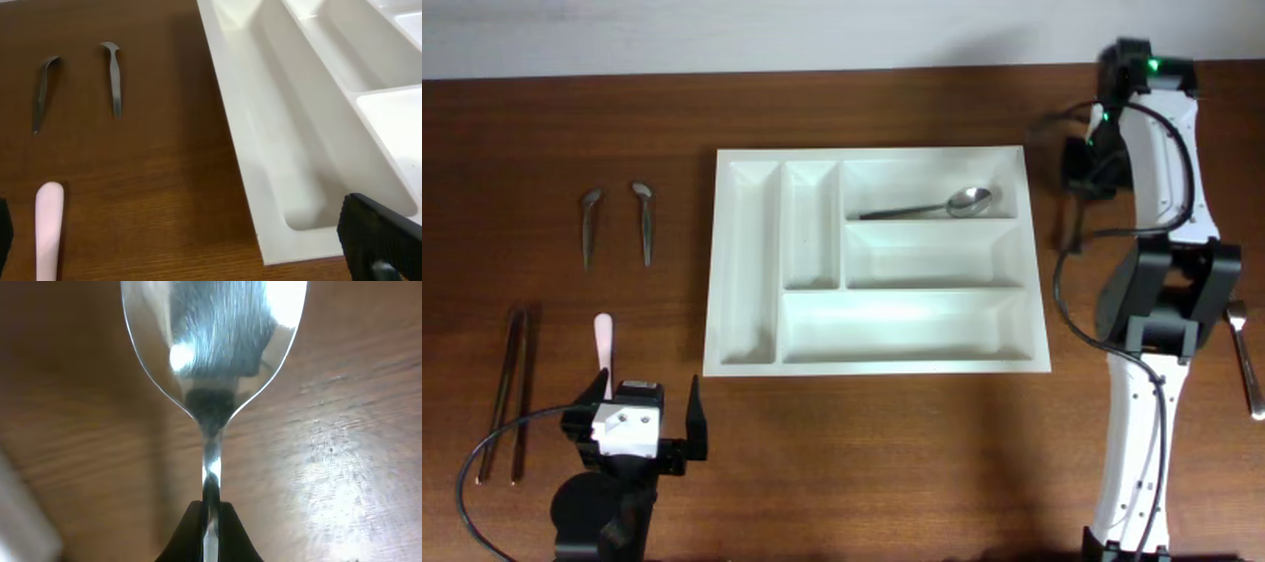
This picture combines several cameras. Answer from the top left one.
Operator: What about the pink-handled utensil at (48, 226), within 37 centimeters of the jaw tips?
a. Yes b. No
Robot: a
